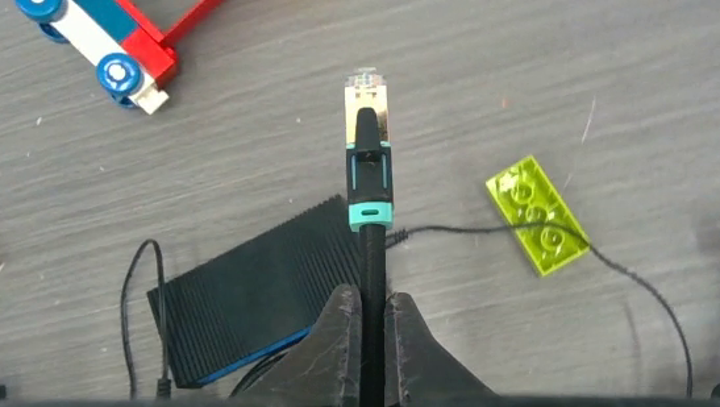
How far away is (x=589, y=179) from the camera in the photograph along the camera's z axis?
33.9cm

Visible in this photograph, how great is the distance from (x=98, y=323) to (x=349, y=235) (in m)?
0.194

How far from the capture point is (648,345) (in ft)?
1.003

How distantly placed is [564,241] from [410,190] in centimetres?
10.1

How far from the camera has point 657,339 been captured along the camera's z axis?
0.305 metres

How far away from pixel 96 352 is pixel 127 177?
12.5 cm

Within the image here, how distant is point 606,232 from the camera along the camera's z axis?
328mm

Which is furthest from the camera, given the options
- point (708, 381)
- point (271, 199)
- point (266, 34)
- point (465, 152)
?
point (266, 34)

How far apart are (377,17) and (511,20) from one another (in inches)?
3.64

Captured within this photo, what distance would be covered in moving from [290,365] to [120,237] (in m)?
0.353

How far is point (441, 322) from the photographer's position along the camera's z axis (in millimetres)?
338

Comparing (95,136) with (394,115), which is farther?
(95,136)

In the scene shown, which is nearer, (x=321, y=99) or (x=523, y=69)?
(x=523, y=69)

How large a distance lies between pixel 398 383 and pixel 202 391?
31.0 centimetres

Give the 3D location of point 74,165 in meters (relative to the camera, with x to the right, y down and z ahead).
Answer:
(-0.212, -0.028, 0.436)

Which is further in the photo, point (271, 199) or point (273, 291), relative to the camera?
point (271, 199)

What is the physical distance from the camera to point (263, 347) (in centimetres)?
33.3

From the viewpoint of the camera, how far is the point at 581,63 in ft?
1.182

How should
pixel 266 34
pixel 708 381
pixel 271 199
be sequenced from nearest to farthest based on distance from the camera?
pixel 708 381 → pixel 271 199 → pixel 266 34

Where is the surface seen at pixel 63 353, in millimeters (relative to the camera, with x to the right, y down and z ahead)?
(-203, 104, 394)

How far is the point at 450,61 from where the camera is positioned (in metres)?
0.384

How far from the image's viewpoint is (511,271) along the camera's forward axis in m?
0.336

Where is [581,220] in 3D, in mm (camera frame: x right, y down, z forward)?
(132, 10, 333)
